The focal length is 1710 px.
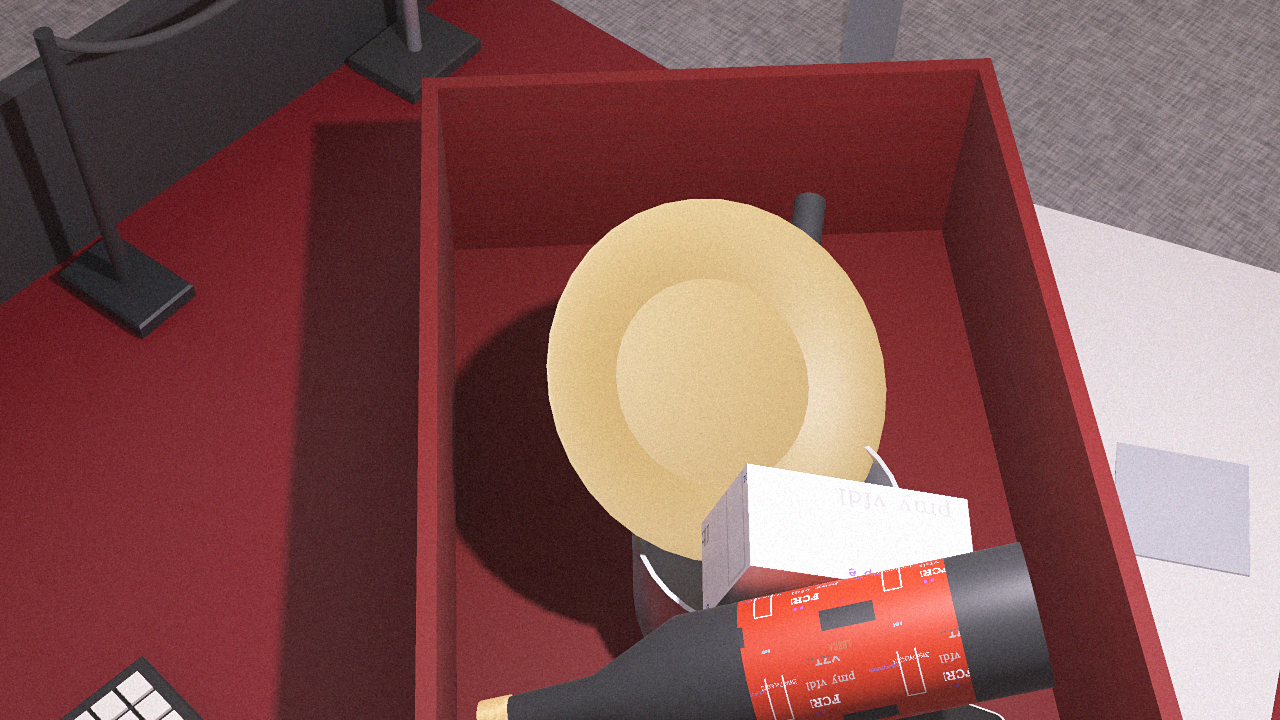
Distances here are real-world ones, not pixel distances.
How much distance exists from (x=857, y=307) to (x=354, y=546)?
37.1cm

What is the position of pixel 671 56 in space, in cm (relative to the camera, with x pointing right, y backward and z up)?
(4.8, -258.6, 45.9)

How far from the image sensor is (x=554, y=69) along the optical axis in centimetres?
144.2

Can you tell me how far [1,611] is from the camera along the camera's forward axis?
1.114m

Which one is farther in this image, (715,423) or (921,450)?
(921,450)

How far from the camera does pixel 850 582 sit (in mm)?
889

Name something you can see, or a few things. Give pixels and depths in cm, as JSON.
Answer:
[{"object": "plate", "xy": [709, 364], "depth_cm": 107.0}]

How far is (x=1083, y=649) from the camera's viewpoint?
102.1 centimetres

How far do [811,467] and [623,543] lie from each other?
151 millimetres

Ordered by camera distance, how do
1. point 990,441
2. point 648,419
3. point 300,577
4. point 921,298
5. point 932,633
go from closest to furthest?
point 932,633
point 648,419
point 300,577
point 990,441
point 921,298

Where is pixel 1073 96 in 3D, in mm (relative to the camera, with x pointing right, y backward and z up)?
(646, -2547, 393)

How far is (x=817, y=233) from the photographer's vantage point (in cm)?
116.9

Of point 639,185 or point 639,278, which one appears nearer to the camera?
point 639,278

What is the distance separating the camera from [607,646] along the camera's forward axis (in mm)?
1102

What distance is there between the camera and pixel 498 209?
1278mm

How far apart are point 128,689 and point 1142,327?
29.99 inches

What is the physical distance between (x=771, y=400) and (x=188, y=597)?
1.324 feet

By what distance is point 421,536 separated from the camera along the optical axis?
0.955 meters
